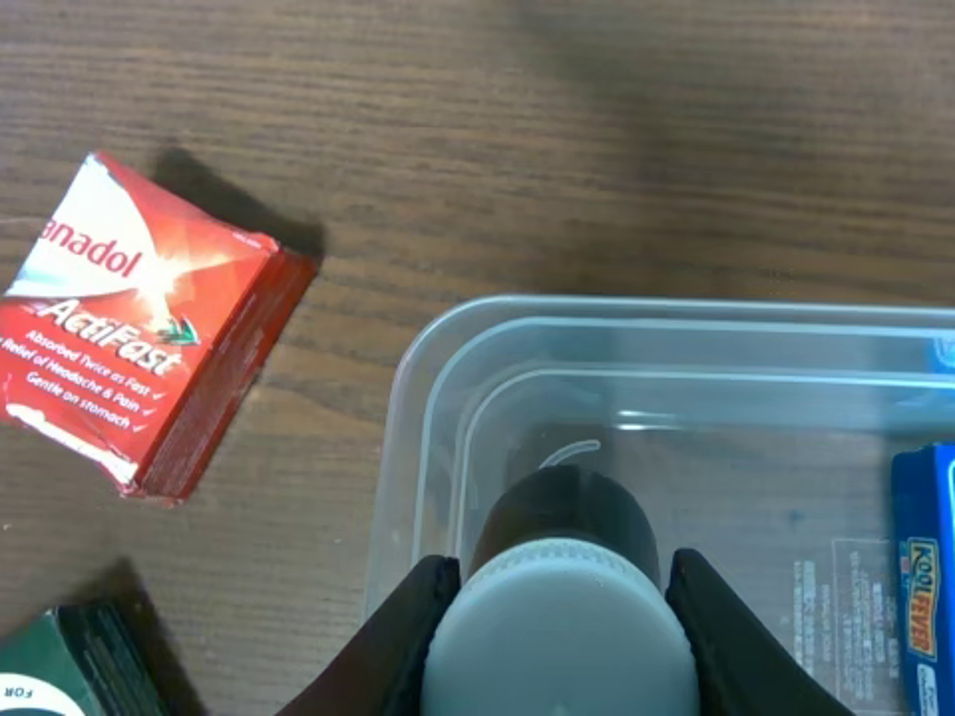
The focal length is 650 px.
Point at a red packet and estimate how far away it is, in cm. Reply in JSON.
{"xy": [112, 358], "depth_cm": 17.4}
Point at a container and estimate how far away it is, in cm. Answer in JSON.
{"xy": [709, 416], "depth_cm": 20.1}
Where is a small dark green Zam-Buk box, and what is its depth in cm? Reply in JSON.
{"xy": [64, 669], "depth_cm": 16.7}
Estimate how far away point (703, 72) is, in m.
0.23
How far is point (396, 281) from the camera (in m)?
0.22
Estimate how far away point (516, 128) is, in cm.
22.7
